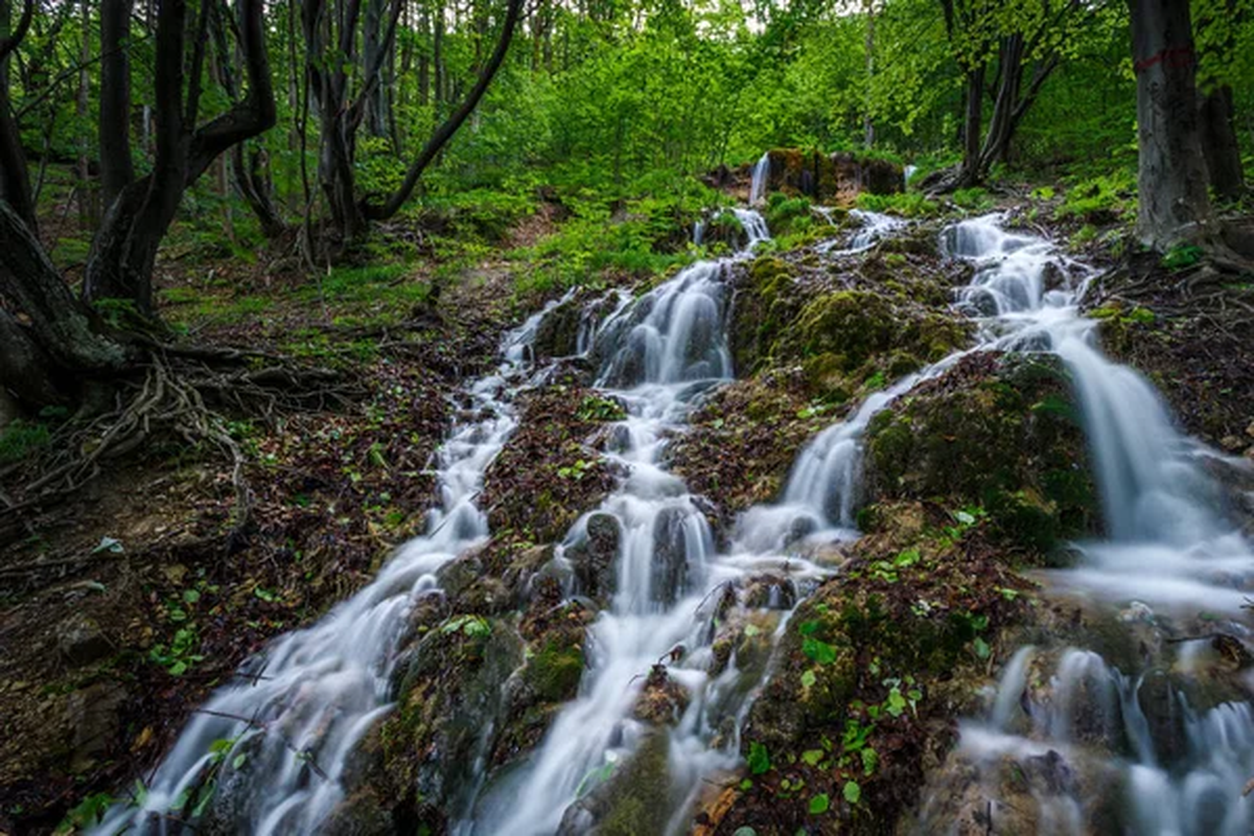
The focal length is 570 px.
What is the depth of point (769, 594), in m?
3.545
